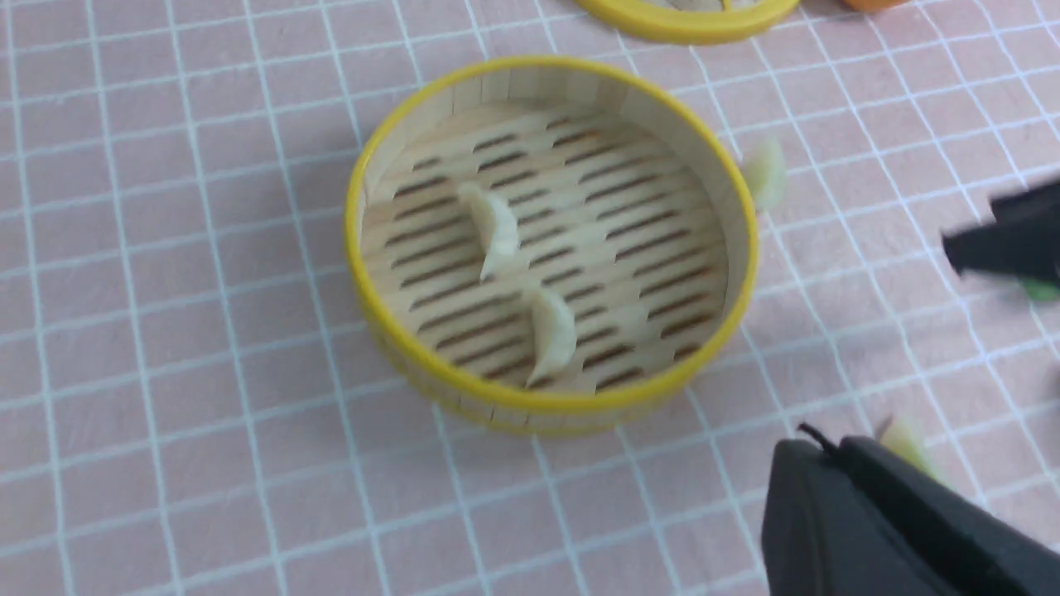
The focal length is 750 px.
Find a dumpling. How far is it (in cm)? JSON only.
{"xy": [491, 212], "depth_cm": 42.2}
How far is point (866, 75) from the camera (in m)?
0.527
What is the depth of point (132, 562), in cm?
36.9
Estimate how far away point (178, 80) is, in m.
0.466
